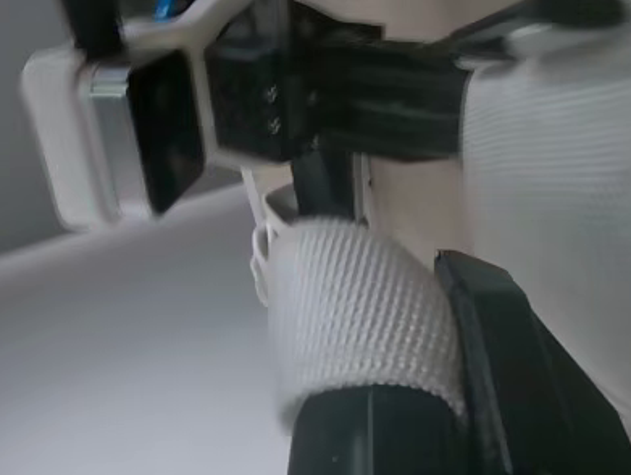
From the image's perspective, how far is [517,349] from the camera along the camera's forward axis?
0.063 m

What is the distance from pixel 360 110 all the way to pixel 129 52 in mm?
71

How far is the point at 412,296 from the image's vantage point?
0.221ft

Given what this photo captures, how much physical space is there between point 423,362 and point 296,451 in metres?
0.015

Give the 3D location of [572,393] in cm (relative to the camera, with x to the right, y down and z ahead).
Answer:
(2.5, 1.5, 6.0)

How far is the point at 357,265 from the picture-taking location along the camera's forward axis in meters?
0.069

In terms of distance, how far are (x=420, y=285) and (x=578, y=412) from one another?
21 mm

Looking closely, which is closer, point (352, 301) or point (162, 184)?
point (352, 301)

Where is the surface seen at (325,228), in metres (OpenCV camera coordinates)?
(0.001, -0.001, 0.074)

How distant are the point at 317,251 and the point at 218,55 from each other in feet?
0.487

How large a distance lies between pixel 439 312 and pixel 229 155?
165mm

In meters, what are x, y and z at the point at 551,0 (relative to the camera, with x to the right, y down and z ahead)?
(0.040, -0.041, 0.107)

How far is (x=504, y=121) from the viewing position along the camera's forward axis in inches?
5.24

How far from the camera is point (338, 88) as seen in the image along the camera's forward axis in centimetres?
20.8

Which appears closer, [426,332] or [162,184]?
[426,332]

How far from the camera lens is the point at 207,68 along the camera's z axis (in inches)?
8.22

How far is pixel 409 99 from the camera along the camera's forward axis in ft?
0.647

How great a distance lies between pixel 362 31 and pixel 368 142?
0.123 feet

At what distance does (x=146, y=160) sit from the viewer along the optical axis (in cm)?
16.7

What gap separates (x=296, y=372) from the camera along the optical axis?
63 mm
